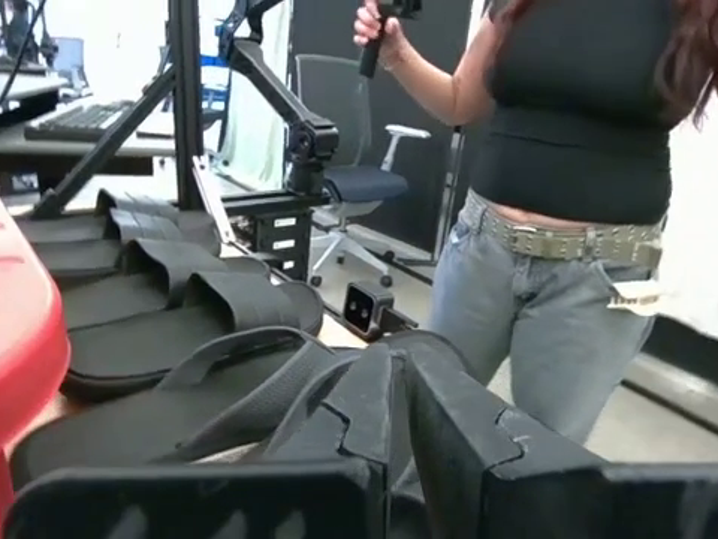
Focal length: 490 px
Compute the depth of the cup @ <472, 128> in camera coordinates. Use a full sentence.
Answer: I can't see the cup here.
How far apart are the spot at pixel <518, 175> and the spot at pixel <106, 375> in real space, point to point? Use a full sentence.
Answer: The 3D distance between the spot at pixel <518, 175> and the spot at pixel <106, 375> comes to 642 millimeters.
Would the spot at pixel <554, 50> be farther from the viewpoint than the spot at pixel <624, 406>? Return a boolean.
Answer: false
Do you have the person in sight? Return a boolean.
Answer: true
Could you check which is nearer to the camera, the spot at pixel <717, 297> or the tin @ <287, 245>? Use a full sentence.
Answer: This photo doesn't show any tin.
